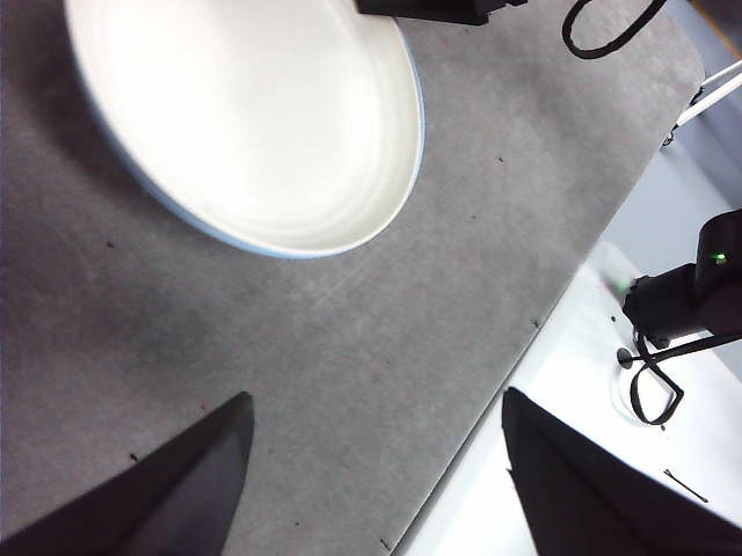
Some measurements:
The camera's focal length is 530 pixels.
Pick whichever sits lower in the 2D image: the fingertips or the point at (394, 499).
the point at (394, 499)
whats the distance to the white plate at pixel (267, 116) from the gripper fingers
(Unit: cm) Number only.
24.9
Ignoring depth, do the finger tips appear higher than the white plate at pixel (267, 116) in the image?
no
